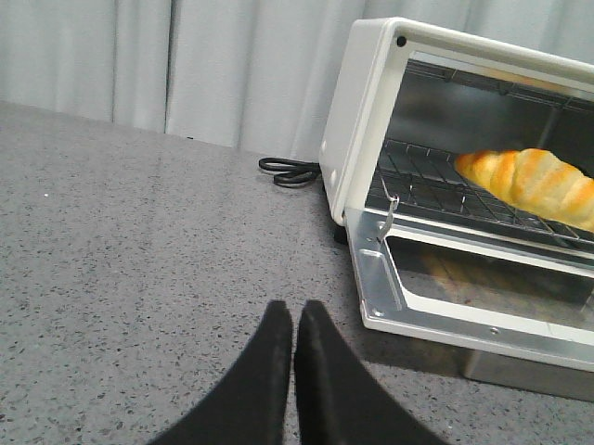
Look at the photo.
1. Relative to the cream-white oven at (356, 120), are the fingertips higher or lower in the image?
lower
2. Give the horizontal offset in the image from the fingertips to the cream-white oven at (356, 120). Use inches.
right: 2.2
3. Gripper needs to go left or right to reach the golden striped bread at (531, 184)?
right
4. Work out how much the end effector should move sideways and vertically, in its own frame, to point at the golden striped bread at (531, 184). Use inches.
right: 7.9, down: 1.9
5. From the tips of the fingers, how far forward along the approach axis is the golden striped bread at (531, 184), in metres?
0.268
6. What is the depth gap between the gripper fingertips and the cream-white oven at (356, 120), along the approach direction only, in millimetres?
290
